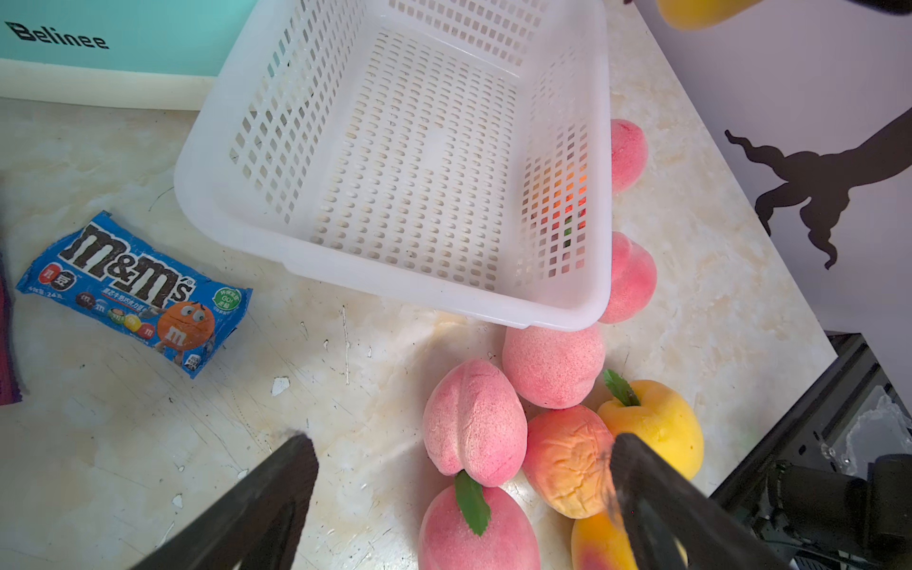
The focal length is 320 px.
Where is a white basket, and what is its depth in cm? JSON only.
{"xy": [397, 151], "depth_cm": 31.4}
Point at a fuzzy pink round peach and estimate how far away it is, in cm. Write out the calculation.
Location: (473, 410)
Opposite edges: (425, 406), (525, 435)
Span in pixels = sqrt((525 - 425)**2 + (435 - 406)**2) = 104 px
Physical span ~ 7.0 cm
Distance = focal length * physical span / span in pixels = 320 * 7.0 / 104 = 21.5 cm
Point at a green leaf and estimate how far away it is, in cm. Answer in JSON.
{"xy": [470, 491], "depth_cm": 19.8}
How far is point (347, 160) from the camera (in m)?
0.292
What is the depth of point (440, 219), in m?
0.307
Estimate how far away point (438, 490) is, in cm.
24.8
